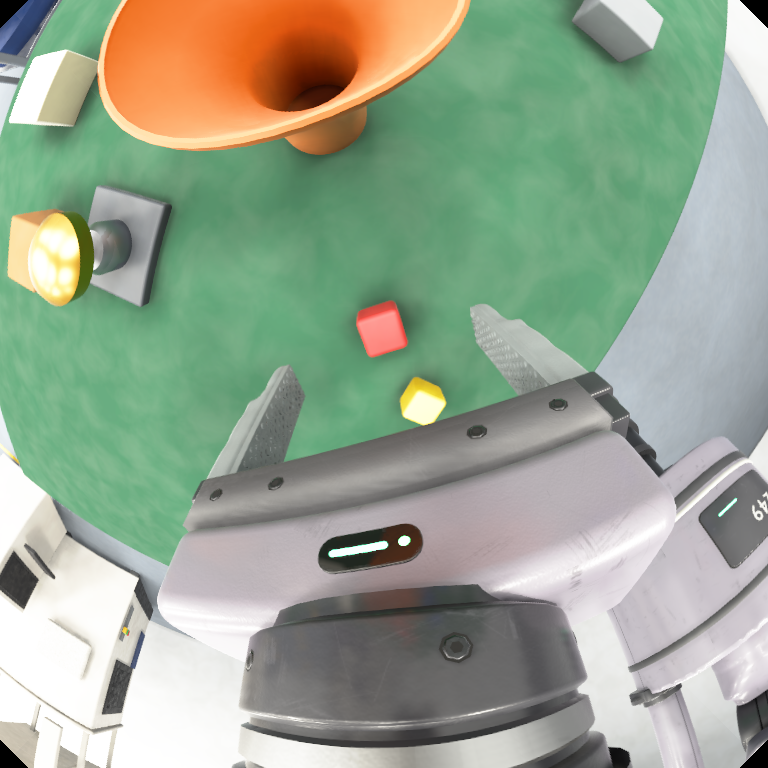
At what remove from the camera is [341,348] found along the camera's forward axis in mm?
249

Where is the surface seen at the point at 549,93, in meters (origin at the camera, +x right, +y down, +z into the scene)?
(0.131, -0.229, 0.148)

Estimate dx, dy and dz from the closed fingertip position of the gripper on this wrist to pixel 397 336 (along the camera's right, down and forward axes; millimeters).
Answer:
(10, -14, 30)

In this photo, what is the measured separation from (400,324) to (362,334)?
0.088 feet

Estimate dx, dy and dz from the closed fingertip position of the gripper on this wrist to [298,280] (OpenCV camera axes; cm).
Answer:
(-6.3, -5.9, 3.6)

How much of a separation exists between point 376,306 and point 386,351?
35 mm

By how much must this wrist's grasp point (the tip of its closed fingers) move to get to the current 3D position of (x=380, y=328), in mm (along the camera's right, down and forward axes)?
(-2, -19, 27)

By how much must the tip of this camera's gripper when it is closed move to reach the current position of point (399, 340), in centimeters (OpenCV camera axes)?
(1.1, -1.2, 3.1)

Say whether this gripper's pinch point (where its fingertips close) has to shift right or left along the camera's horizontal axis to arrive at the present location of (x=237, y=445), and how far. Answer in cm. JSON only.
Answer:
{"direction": "left", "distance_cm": 5.9}

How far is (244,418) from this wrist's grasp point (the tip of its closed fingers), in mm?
87

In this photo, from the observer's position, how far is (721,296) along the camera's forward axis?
0.966 meters

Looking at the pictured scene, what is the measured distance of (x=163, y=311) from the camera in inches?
8.75

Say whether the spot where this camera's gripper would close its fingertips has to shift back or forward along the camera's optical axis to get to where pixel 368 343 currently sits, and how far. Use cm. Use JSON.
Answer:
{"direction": "forward", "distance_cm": 3.2}

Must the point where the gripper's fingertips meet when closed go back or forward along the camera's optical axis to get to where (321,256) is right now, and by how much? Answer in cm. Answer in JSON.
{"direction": "forward", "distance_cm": 2.9}

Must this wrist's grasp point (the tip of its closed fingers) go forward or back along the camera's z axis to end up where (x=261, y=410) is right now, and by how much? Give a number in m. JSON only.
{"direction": "back", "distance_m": 0.044}

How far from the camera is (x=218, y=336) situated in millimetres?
237

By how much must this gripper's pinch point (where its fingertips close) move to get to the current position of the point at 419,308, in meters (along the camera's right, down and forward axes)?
(0.028, -0.040, 0.051)

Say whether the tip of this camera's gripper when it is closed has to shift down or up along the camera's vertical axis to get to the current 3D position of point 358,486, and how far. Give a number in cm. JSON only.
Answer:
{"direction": "down", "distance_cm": 4.0}

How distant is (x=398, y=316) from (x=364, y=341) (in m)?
0.029

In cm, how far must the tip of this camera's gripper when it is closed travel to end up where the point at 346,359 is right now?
7.5
